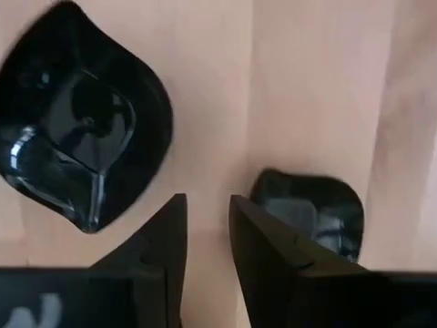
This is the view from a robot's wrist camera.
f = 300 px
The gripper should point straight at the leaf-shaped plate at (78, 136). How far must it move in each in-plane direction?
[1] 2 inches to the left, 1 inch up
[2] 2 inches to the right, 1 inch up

1

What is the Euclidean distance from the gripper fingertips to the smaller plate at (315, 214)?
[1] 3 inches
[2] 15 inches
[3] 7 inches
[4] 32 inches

1

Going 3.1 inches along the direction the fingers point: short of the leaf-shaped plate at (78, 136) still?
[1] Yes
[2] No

2

